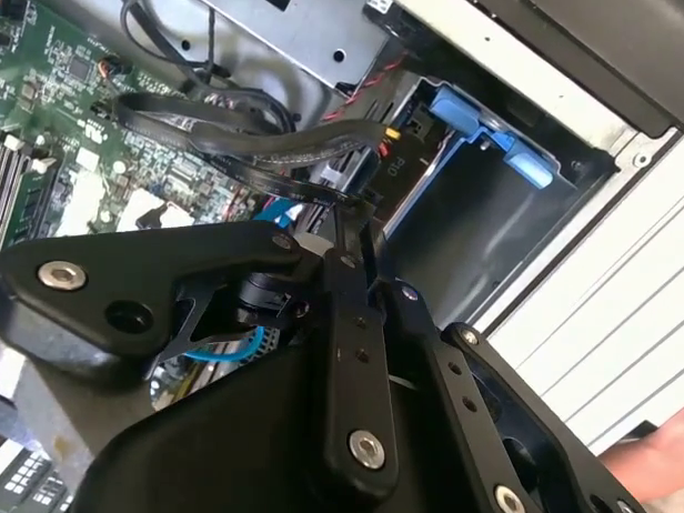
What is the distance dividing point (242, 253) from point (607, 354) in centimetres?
36.9

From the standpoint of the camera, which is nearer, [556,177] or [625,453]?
[556,177]

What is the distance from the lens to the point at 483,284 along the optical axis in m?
0.179

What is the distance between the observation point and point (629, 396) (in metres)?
0.386

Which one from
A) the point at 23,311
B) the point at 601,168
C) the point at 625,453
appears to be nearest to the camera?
the point at 23,311

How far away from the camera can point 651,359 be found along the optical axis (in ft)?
1.201

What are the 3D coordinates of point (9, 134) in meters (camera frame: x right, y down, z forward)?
(-0.215, -0.079, 0.278)

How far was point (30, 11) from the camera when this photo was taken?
10.29 inches

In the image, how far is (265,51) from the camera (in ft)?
0.893

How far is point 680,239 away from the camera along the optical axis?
1.038 feet

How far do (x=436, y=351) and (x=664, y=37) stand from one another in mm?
109

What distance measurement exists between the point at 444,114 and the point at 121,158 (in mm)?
240

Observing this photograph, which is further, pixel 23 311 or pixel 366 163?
pixel 366 163

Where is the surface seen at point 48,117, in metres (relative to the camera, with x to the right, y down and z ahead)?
(-0.196, -0.093, 0.287)

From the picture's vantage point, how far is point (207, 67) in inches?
10.52

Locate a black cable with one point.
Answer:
(261,144)

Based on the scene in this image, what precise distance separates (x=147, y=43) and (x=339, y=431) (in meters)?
0.291

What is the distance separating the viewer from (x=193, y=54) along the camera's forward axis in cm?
27.6
